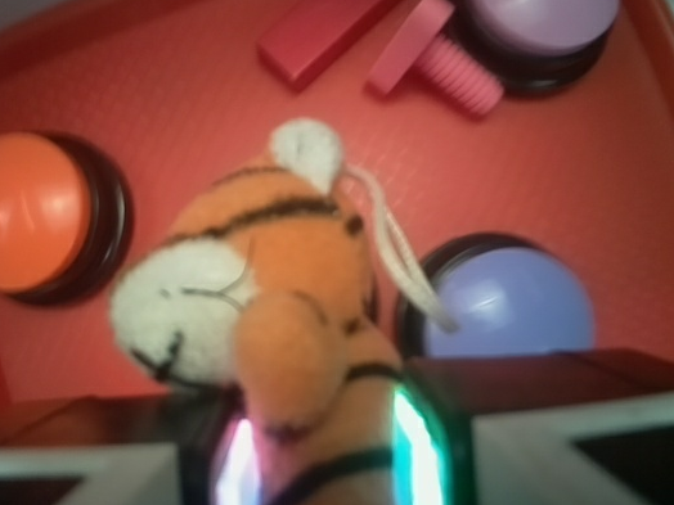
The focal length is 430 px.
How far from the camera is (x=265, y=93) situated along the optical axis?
0.723 ft

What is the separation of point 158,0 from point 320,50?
9.3 cm

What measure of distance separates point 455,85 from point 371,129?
0.046 meters

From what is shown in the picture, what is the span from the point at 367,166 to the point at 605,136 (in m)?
0.127

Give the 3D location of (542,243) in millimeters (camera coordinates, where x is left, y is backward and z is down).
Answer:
(-104, -215, -5)

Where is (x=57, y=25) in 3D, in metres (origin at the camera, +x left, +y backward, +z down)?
(0.149, -0.214, -0.123)

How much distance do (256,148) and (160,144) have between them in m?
0.051

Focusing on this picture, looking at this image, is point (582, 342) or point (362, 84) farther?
point (362, 84)

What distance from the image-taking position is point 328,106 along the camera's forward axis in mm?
220

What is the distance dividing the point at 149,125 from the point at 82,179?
5.0 centimetres

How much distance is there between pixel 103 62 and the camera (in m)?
0.222

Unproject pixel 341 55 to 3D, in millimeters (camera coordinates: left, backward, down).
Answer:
(-2, -223, -103)

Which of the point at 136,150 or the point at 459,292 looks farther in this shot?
the point at 136,150

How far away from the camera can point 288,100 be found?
0.723ft

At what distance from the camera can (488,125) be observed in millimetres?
220

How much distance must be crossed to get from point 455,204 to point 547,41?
85mm

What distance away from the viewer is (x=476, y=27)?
0.200 m

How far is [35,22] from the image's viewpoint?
213 millimetres

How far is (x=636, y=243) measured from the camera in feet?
0.706

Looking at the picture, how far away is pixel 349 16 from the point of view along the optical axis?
0.214 meters

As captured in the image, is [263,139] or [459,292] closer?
[459,292]
